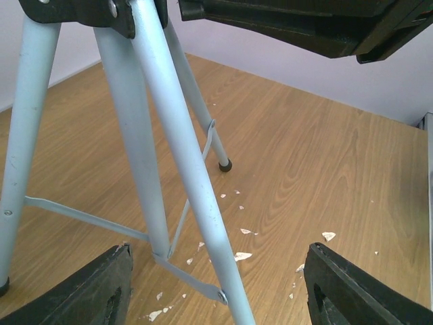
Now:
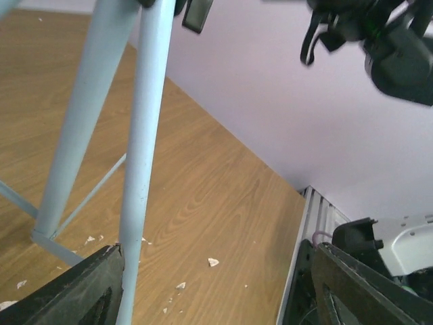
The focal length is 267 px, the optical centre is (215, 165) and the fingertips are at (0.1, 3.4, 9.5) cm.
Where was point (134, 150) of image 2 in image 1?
[185, 178]
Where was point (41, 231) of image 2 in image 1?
[158, 253]
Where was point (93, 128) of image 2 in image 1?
[155, 157]
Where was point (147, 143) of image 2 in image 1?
[192, 167]
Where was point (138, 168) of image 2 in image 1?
[197, 193]
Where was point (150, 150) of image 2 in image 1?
[201, 171]
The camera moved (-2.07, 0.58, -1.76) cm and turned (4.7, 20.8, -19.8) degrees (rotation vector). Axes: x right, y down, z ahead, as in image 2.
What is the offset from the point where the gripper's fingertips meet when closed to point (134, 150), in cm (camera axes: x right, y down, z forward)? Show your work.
Match in image 1: (185, 178)
Lens distortion: small
With the camera's turn undone = (185, 178) rotated by (-4.7, -20.8, 19.8) degrees = (72, 172)
Disparity in x = 72 - 134 = -62 px
Pixels from centre = 72 - 215 = -143 px
Depth = (focal length * move right - pixels from centre * move ahead) / disparity = (267 * (-2.07) - (-143) * (-1.76)) / (-62) = (-552.69 - 251.68) / (-62) = -804.37 / (-62) = 13.0 cm
Right of the camera = (x - centre x) * depth / focal length = (134 - 215) * 13.0 / 267 = -3.9 cm
Down from the camera = (y - centre y) * depth / focal length = (150 - 165) * 13.0 / 267 = -0.7 cm
From the fingertips = (right, down, depth) - fingertips = (-3.9, -0.7, 13.0) - (0.1, 3.4, 9.5) = (-4.0, -4.1, 3.5) cm
Would the fingertips close on that exact spot? no
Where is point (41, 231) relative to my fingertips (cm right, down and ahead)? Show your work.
Match in image 1: (158, 253)
Lens distortion: small
With the camera's turn undone = (158, 253) rotated by (-4.7, -20.8, 19.8) degrees = (1, 248)
Disparity in x = 1 - 41 = -40 px
Pixels from centre = 1 - 215 = -214 px
Depth = (focal length * move right - pixels from centre * move ahead) / disparity = (267 * (-2.07) - (-214) * (-1.76)) / (-40) = (-552.69 - 376.64) / (-40) = -929.33 / (-40) = 23.2 cm
Right of the camera ≈ -15.4 cm
Down from the camera ≈ 5.9 cm
From the fingertips = (right, down, depth) - fingertips = (-15.4, 5.9, 23.2) - (0.1, 3.4, 9.5) = (-15.5, 2.5, 13.7) cm
Would the fingertips close on that exact spot? no
